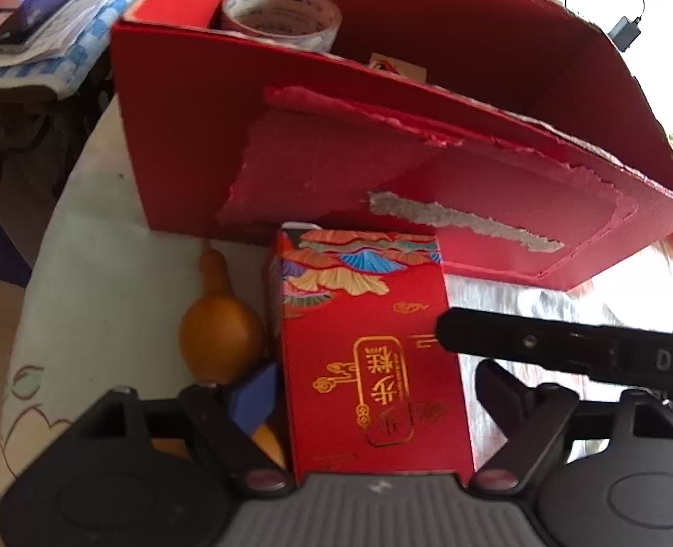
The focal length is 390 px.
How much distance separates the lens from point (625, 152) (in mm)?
209

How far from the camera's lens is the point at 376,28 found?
26.3 centimetres

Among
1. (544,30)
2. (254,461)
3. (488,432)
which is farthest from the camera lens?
(544,30)

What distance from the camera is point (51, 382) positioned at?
15.4 cm

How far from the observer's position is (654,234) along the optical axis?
0.175m

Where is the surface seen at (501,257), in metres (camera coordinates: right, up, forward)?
(0.094, 0.009, 0.212)

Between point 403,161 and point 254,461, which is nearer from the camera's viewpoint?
point 254,461

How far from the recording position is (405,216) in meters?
0.177

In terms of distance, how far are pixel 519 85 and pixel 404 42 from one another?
0.374 ft

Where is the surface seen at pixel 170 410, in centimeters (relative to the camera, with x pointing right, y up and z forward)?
(-4.3, -3.5, 9.0)

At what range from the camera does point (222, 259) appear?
0.195 m

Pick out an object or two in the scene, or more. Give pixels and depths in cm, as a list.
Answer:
- orange gourd (218,325): 15.9 cm
- cloth-covered worktop (96,256): 18.6 cm
- big red box (318,140): 13.3 cm
- carton (371,357): 15.8 cm

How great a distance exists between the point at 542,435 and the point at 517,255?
159 mm

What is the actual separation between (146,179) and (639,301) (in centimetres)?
39.2

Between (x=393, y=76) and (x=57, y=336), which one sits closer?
(x=393, y=76)

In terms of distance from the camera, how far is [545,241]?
0.628ft

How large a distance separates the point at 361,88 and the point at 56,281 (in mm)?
183

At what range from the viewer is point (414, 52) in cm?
28.1
